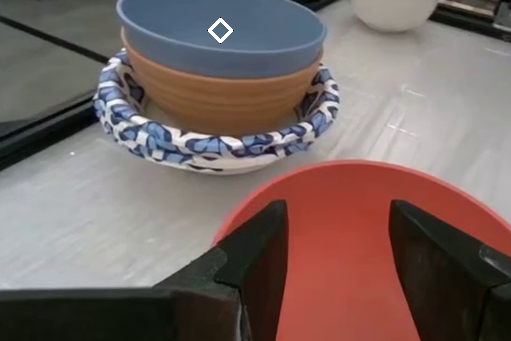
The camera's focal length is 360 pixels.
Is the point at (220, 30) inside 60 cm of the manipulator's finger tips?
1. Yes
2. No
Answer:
1
